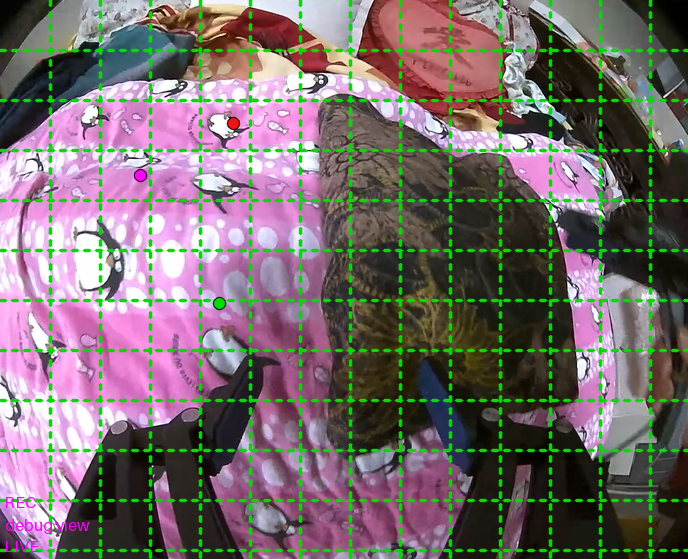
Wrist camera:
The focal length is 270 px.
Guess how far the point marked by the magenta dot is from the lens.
about 0.154 meters

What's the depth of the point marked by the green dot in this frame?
about 0.144 meters

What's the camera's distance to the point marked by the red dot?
about 0.251 meters

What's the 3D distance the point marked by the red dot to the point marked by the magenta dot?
about 0.140 meters

